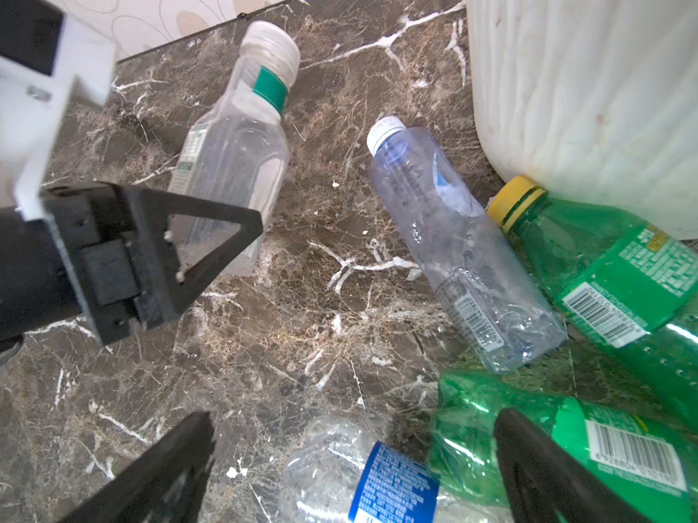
How much lateral travel brings the tool tip in line with the crushed blue-labelled bottle at pixel [388, 484] in centimeters?
right by 2.1
Is the bin at pixel [615, 90] right of the gripper or left of it?
right
gripper pushed 2 cm where it points... still short of the bin at pixel [615, 90]? Reply YES or NO.
YES.
Give the vertical distance between the gripper's pointing direction and the crushed blue-labelled bottle at pixel [388, 484] in the hand-mounted camera view. Measure in centimeters.
down by 8.9
